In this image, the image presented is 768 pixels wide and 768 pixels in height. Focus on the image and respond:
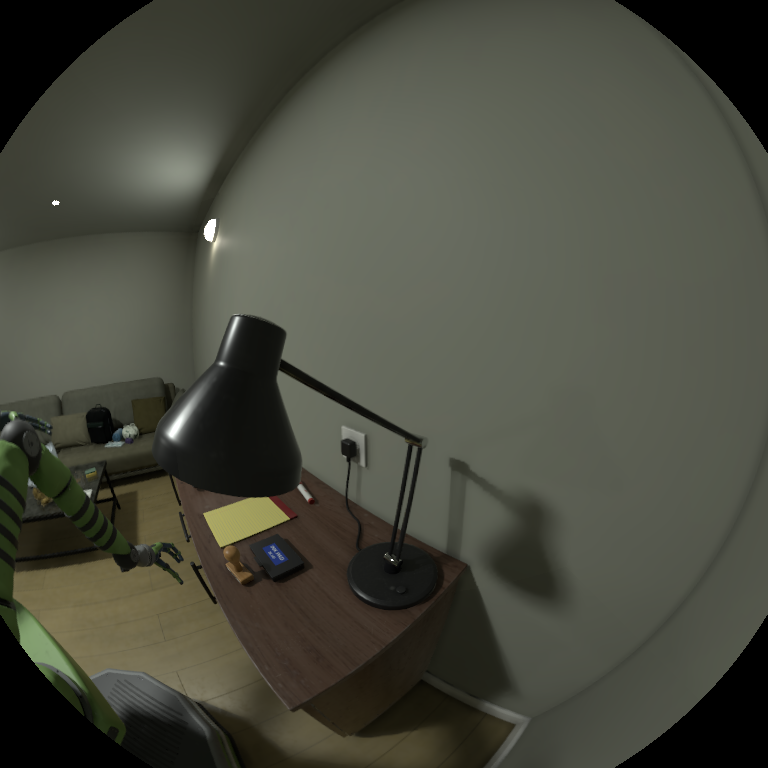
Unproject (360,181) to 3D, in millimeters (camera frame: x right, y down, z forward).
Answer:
(-55, -474, 506)

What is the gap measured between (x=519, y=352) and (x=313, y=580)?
52.2 centimetres

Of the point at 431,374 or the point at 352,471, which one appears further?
the point at 352,471

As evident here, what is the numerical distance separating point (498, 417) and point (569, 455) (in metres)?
0.124

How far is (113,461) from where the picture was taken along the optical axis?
1410mm

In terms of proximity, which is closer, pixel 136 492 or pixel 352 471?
pixel 352 471

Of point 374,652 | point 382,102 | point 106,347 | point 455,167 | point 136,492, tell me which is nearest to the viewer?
point 374,652

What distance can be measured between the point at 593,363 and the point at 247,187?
5.413ft

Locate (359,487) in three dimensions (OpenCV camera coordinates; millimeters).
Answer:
(-62, 261, 645)

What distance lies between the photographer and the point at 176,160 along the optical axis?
3.385 feet

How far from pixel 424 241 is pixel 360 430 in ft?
1.379

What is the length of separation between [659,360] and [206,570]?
0.811 m

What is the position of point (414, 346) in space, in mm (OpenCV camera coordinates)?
(54, -67, 475)

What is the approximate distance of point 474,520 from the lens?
1.397 ft

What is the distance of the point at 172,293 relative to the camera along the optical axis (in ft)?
7.779

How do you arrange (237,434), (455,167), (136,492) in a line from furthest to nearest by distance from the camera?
(136,492), (455,167), (237,434)

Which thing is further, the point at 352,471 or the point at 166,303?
the point at 166,303

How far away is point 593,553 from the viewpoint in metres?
0.271

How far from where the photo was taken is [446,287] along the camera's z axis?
41.3 centimetres

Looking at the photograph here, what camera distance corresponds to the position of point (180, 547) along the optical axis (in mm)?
1130

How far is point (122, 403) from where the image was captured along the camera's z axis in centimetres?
181.5

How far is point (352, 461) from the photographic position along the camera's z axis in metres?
0.648

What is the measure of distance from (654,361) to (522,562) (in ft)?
1.260
